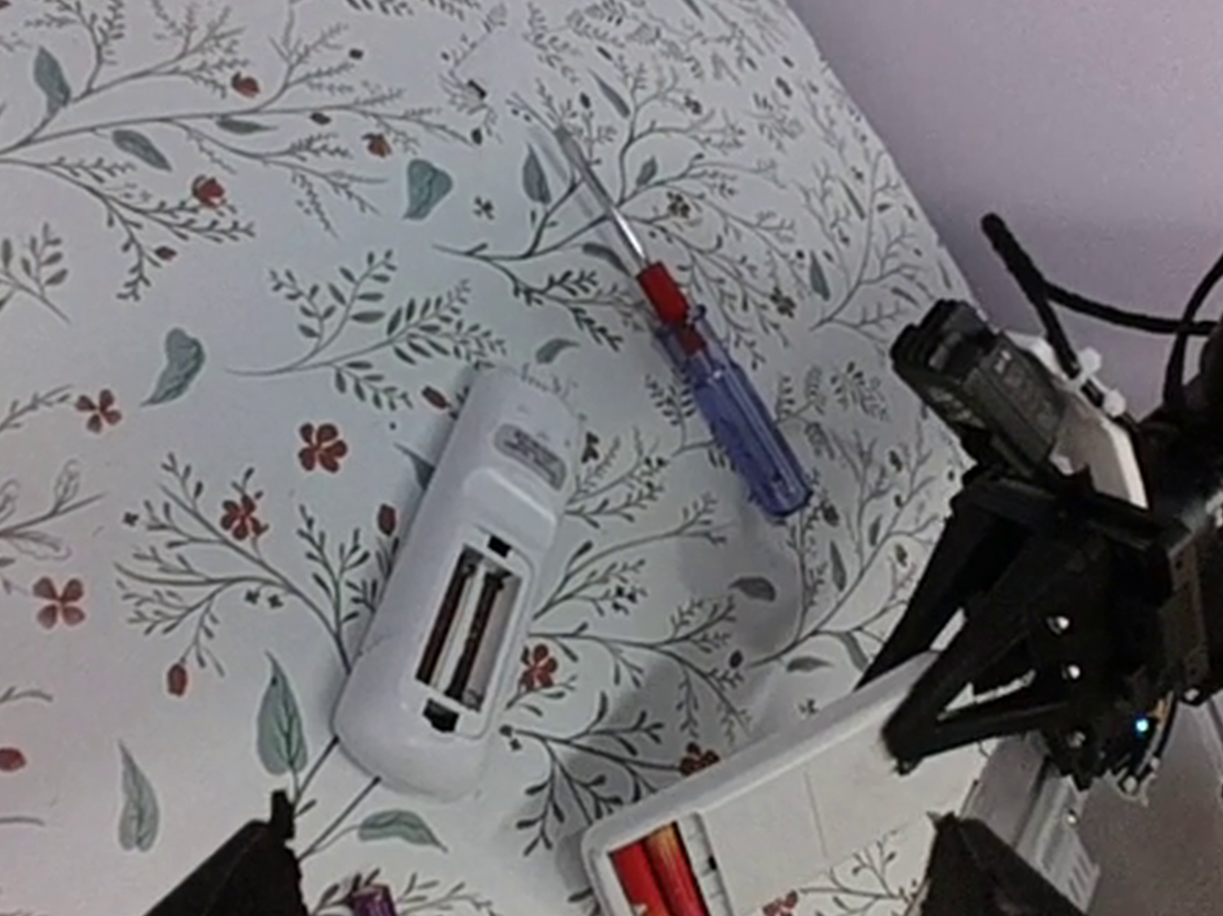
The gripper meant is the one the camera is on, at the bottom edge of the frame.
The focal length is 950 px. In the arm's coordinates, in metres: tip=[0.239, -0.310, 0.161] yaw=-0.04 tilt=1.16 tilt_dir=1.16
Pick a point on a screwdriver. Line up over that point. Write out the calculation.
Screwdriver: pixel (726, 397)
Spot straight below the gripper: (201, 882)
Offset right in the image ≈ 0.175 m
Offset up in the image ≈ 0.205 m
Image right, in the arm's axes = (cos(yaw), sin(yaw)) = (cos(-0.04), sin(-0.04)) = (0.999, -0.040)
Image up, in the arm's axes = (-sin(yaw), cos(yaw)) = (0.040, 0.999)
Move = offset right · image right + offset up · image up = 0.175 · (0.999, -0.040) + 0.205 · (0.040, 0.999) = (0.183, 0.198) m
Target = tip + move = (0.239, -0.310) + (0.183, 0.198) = (0.422, -0.112) m
Length of the move = √(0.183² + 0.198²) = 0.270 m
Lined up already (within 0.02 m)? 0.270 ≥ 0.02, so no
